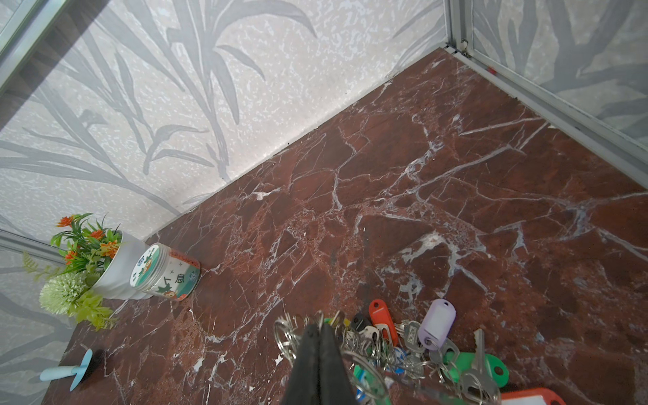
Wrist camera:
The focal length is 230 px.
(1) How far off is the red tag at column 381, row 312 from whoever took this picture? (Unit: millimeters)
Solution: Maybe 253mm.
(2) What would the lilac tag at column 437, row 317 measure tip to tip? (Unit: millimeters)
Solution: It comes to about 46mm.
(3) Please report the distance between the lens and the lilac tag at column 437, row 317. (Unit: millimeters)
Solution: I'd estimate 209mm.
